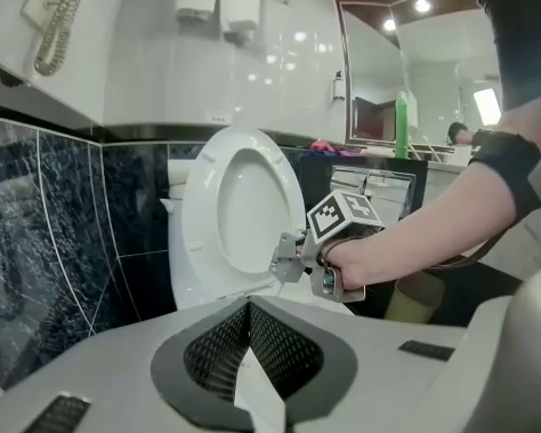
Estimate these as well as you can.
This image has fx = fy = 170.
Pixel (299, 89) further away than pixel (384, 195)?
A: Yes
B: No
A
Pixel (240, 48) further away than pixel (136, 106)?
A: No
B: Yes
B
Pixel (190, 325) further away than pixel (378, 297)?
A: Yes
B: No
B
For this image, determine the depth of pixel (140, 183).
A: 47.2 cm
B: 23.3 cm
A
Please compute the straight-line distance between pixel (299, 89) and pixel (190, 325).
A: 91.0 cm
B: 48.6 cm
A
